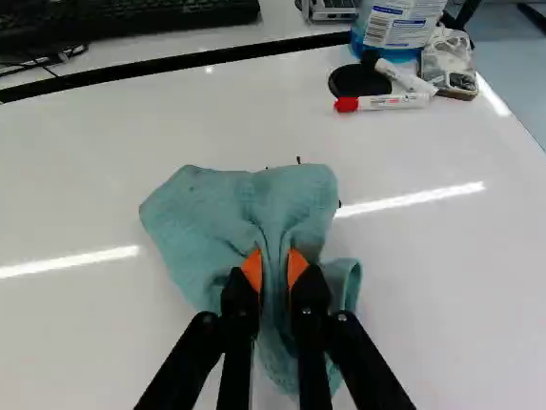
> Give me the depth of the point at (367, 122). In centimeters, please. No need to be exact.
31
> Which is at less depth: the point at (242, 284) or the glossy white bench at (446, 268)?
point at (242, 284)
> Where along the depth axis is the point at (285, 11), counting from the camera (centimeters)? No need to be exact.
42
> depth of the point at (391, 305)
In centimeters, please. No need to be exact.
20
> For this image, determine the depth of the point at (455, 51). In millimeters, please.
356
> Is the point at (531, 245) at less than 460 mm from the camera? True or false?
True
